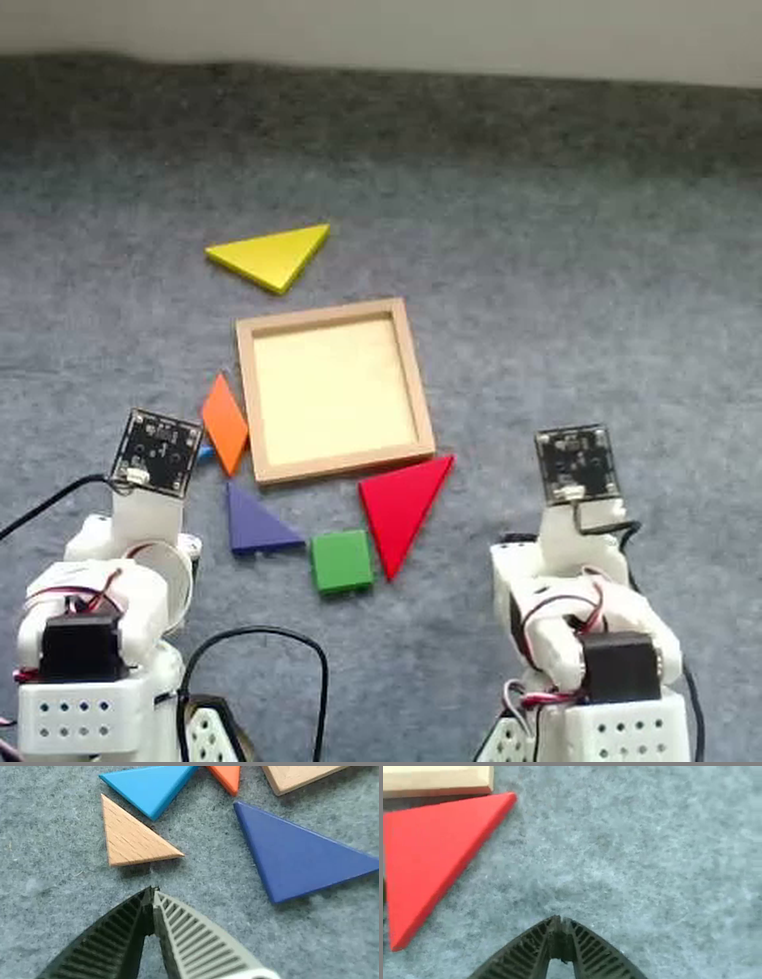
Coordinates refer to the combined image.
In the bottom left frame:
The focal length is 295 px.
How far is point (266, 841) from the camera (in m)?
0.124
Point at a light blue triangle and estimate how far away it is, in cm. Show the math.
Pixel: (151, 785)
Endpoints: (149, 766), (157, 818)
Apparent size = √((157 - 149)² + (818 - 766)²) = 53 px
Real size ≈ 2.4 cm
Distance from the camera = focal length × real size / apparent size = 295 × 2.4 / 53 = 13.4 cm
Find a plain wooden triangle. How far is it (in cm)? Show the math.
Pixel: (131, 835)
Endpoints: (113, 865), (143, 824)
Apparent size = √((143 - 113)² + (865 - 824)²) = 51 px
Real size ≈ 2.3 cm
Distance from the camera = focal length × real size / apparent size = 295 × 2.3 / 51 = 13.3 cm
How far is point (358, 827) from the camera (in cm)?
12.8
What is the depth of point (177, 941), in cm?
9.1
